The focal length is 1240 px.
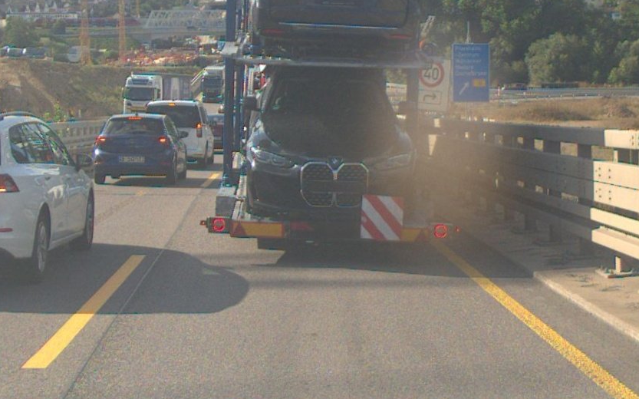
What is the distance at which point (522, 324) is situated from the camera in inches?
370

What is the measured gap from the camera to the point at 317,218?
1409 centimetres

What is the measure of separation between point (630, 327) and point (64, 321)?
4.11 metres

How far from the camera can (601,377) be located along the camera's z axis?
24.8 ft

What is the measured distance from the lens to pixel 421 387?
7138mm

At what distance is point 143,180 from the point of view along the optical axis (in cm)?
2730

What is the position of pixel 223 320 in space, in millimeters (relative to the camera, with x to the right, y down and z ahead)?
(-710, 848, 9224)

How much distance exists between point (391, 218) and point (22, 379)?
231 inches

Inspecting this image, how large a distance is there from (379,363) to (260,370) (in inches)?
32.7

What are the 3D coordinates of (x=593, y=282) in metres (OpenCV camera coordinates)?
(2.43, 0.70, 11.09)

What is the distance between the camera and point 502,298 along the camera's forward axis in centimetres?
1058

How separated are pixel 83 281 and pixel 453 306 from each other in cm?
348

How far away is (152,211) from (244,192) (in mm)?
4376

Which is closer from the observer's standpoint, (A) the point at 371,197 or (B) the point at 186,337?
(B) the point at 186,337

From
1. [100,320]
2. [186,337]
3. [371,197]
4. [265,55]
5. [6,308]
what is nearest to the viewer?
[186,337]

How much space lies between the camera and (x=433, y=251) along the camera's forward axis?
13569 millimetres

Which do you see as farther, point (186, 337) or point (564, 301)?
point (564, 301)

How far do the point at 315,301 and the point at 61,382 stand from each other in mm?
3499

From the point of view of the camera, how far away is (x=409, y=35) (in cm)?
1308

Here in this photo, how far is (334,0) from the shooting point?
12.9 meters

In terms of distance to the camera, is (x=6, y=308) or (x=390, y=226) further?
(x=390, y=226)

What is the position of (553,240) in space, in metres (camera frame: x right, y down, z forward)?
(2.68, 0.45, 14.27)

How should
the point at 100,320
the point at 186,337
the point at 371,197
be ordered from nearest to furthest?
the point at 186,337 < the point at 100,320 < the point at 371,197
